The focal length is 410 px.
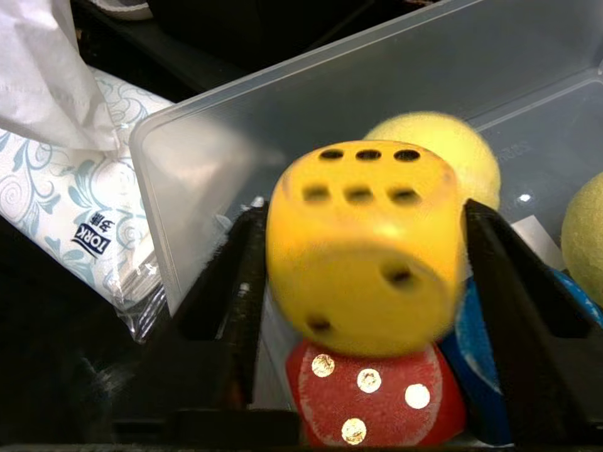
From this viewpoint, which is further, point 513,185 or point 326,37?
point 326,37

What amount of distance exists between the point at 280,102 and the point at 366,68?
3.8 cm

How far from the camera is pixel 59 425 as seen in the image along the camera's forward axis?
188 mm

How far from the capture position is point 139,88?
0.806 ft

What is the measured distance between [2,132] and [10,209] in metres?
0.047

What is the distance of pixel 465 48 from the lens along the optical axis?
0.179 metres

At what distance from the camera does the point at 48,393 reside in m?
0.196

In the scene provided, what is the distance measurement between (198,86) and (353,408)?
0.676 ft

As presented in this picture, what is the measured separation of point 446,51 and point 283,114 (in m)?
0.077

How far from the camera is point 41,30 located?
0.168 meters

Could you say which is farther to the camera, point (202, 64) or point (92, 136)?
point (202, 64)

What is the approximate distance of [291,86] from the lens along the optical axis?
162 millimetres

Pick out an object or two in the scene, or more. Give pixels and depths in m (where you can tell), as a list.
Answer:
- yellow die (364, 251)
- red die (370, 396): 0.121 m

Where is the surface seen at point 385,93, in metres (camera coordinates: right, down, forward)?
(0.037, -0.058, 0.179)

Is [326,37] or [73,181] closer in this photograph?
[73,181]

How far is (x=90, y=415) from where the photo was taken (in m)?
0.187

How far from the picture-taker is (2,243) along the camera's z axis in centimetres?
24.1

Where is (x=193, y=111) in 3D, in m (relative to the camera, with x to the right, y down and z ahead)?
(-0.040, -0.043, 0.159)
